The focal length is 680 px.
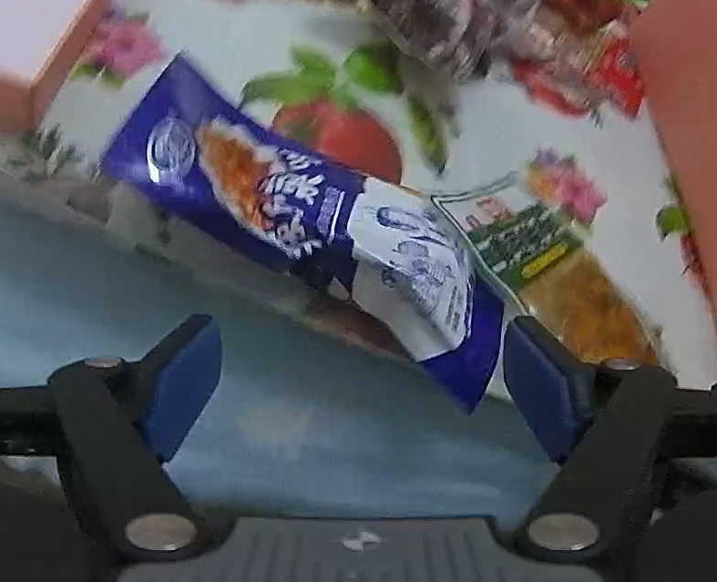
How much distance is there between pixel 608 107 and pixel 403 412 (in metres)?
0.280

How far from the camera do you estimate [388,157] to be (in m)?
0.332

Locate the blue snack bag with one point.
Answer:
(312, 229)

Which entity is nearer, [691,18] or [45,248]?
[45,248]

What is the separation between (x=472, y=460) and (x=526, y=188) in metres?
0.154

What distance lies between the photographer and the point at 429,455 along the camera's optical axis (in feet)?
0.917

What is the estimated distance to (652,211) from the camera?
0.394 metres

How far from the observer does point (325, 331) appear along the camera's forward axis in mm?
270

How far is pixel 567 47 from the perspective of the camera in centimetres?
45.5

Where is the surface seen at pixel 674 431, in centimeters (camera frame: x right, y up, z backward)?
(4.6, -2.2, -9.3)

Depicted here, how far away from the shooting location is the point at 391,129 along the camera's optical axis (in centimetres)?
34.1

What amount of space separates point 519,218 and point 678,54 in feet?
0.711

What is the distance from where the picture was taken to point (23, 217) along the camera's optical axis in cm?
24.6

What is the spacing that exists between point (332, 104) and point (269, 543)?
0.296 m

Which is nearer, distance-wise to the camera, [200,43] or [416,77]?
[200,43]

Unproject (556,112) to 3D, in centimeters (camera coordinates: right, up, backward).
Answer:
(12.6, 11.0, -40.8)

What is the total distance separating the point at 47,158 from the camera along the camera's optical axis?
0.258 m
